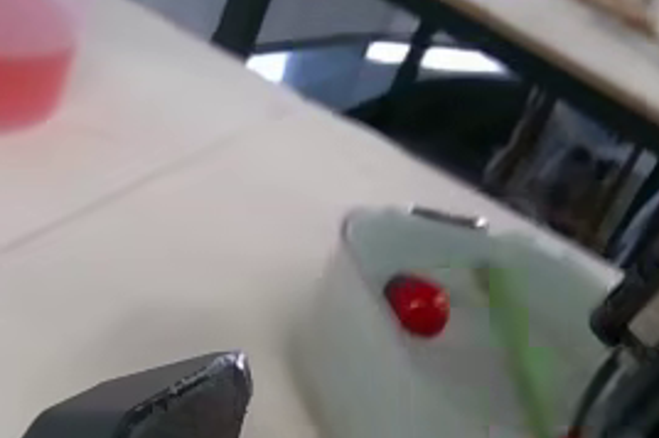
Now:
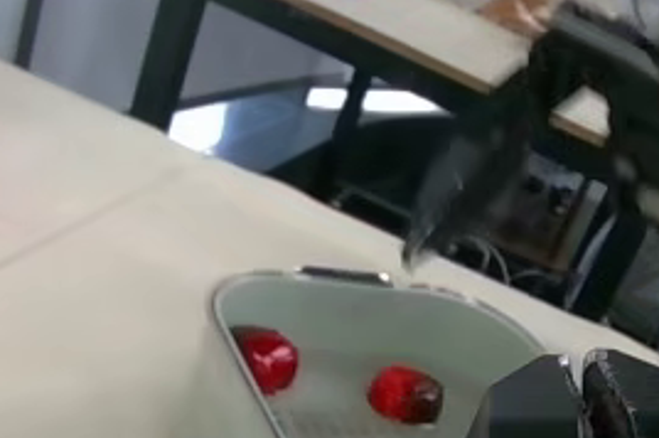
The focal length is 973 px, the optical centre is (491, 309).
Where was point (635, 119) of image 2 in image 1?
moved
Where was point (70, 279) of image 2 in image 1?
[199, 201]
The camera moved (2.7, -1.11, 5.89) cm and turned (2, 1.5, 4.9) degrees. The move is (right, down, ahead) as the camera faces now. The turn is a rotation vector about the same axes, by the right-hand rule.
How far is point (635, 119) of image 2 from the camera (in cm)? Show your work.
Match in image 1: it moved, so can't triangulate
Estimated depth ≈ 25.5 cm
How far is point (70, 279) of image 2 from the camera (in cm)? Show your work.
Match in image 1: (199, 201)
Lens distortion: small
Corrected for the turn = (199, 201) rotated by (-2, -1.5, -4.9) degrees = (165, 261)
Shift in x = 165 - 70 = 95 px
Pixels from centre = 165 - 491 = -326 px
Depth = (focal length × move right - pixels from centre × move ahead) / shift = (973 × 2.7 - (-326) × 5.89) / 95 = (2627.1 - (-1920.14)) / 95 = 4547.24 / 95 = 47.9 cm
